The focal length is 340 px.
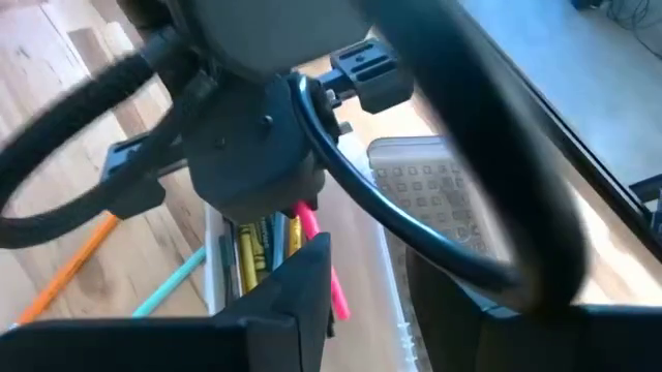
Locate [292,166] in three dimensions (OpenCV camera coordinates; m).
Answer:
(-0.016, -0.007, 0.125)

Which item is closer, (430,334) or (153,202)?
(430,334)

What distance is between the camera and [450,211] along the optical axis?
1.092ft

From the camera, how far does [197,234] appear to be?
0.27 meters

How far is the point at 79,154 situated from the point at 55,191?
3.4 centimetres

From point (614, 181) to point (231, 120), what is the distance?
0.46 metres

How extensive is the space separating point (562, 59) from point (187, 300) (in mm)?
2448

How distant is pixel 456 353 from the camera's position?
70 millimetres

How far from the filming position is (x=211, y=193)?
128 millimetres

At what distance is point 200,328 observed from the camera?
0.116 ft

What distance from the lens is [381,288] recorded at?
0.28 m

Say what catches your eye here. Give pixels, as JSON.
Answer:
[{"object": "pink pen", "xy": [338, 298]}]

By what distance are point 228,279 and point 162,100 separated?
6.90 inches

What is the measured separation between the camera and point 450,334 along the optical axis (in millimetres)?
72

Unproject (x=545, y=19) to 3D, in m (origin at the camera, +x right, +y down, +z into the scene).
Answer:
(1.342, -1.066, 2.112)

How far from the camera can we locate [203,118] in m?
0.13

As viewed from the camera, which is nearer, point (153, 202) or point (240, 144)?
point (240, 144)

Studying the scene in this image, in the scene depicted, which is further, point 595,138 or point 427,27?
point 595,138
